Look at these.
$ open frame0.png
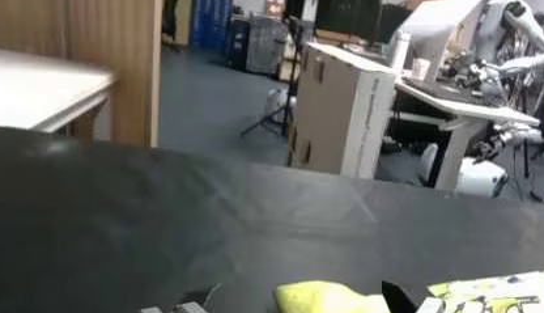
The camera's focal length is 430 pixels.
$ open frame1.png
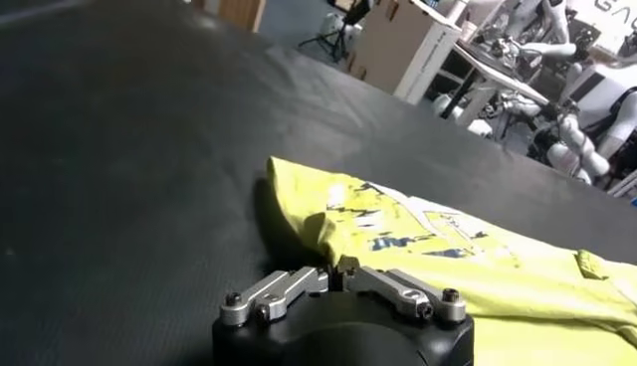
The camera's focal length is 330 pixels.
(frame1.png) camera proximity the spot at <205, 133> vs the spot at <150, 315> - The spot at <150, 315>.
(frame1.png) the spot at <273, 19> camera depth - 3.50 m.
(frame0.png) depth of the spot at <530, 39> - 2.57 m.
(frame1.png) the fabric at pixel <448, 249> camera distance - 0.28 m.
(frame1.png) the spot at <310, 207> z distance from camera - 0.26 m.
